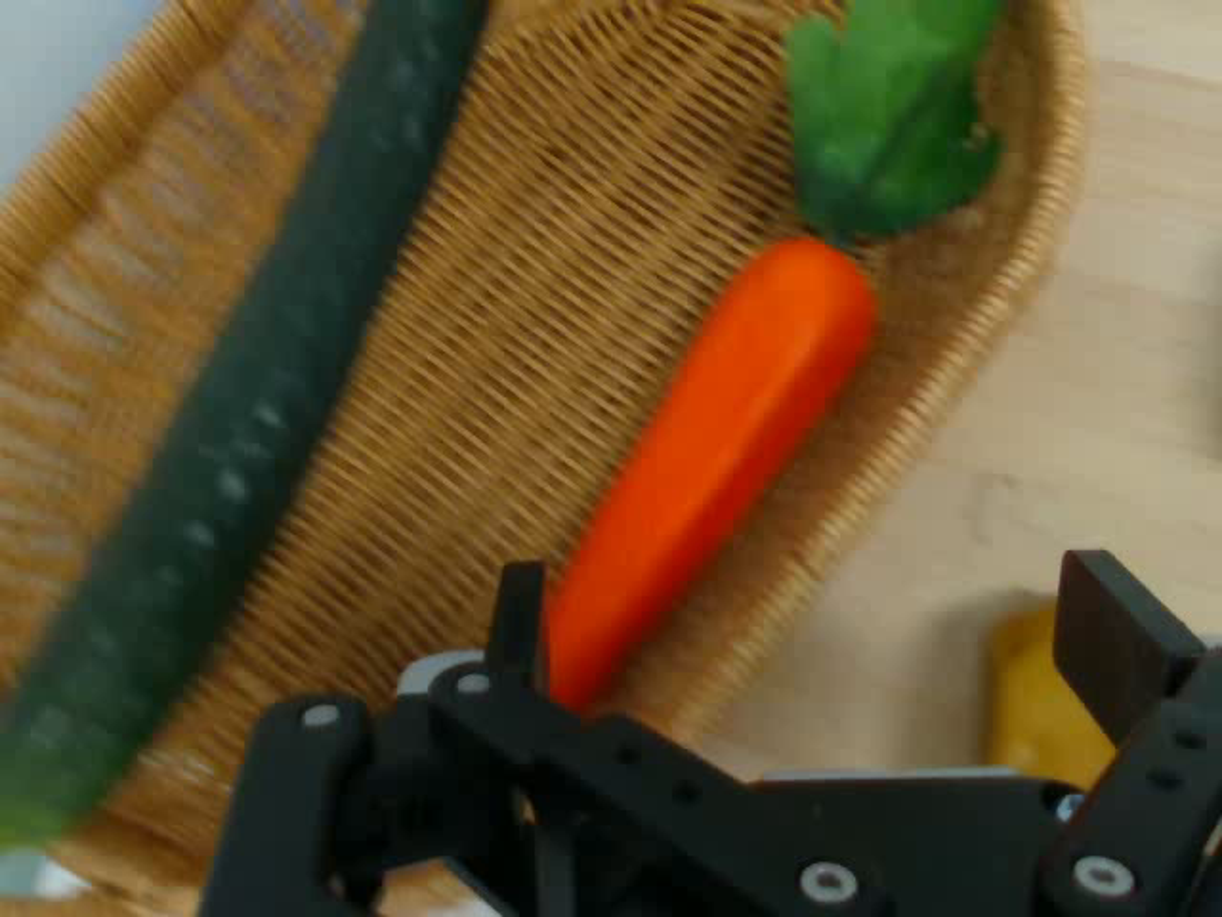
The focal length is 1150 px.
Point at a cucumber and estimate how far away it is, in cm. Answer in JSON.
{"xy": [251, 438], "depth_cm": 29.5}
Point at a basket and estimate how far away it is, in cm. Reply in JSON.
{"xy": [571, 247], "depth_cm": 38.4}
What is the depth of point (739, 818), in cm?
10.2
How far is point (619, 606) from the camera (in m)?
0.32
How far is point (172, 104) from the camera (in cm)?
36.8
